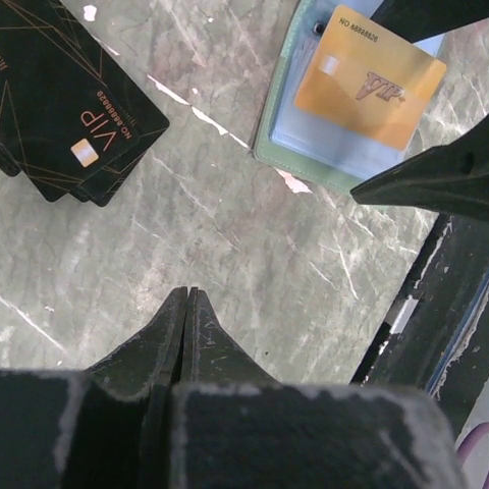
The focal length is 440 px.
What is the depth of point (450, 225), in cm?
31.3
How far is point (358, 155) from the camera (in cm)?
26.0
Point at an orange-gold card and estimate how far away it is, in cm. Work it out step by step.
Location: (373, 78)
Edges: (347, 127), (394, 34)
Size in pixels = sqrt((394 - 347)^2 + (127 - 34)^2) = 104 px
Physical size ≈ 5.5 cm
Distance = focal length * physical size / size in pixels = 440 * 5.5 / 104 = 23.3 cm
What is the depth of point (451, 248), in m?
0.318
